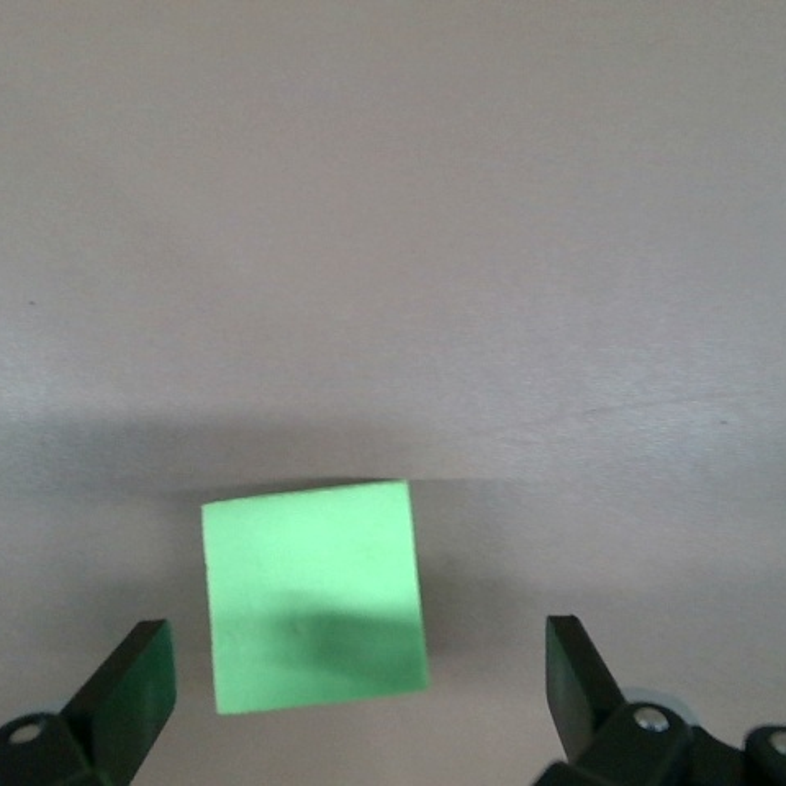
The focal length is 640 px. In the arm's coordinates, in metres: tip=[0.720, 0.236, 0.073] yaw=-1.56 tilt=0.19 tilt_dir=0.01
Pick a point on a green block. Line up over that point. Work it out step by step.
Green block: pixel (313, 595)
Going straight down, the gripper lands at: (365, 607)
Offset right in the picture: about -0.015 m
Offset up in the picture: about 0.003 m
Picture right, in the arm's axes = (cos(yaw), sin(yaw)) = (cos(-1.56), sin(-1.56)) = (0.011, -1.000)
Picture up, in the arm's axes = (-sin(yaw), cos(yaw)) = (1.000, 0.011)
Move = offset right * picture right + offset up * picture up = -0.015 * (0.011, -1.000) + 0.003 * (1.000, 0.011) = (0.003, 0.015) m
Target = tip + move = (0.720, 0.236) + (0.003, 0.015) = (0.723, 0.251) m
Distance to move = sqrt(0.003^2 + 0.015^2) = 0.015 m
Already lined up (within 0.02 m)? 0.015 < 0.02, so yes
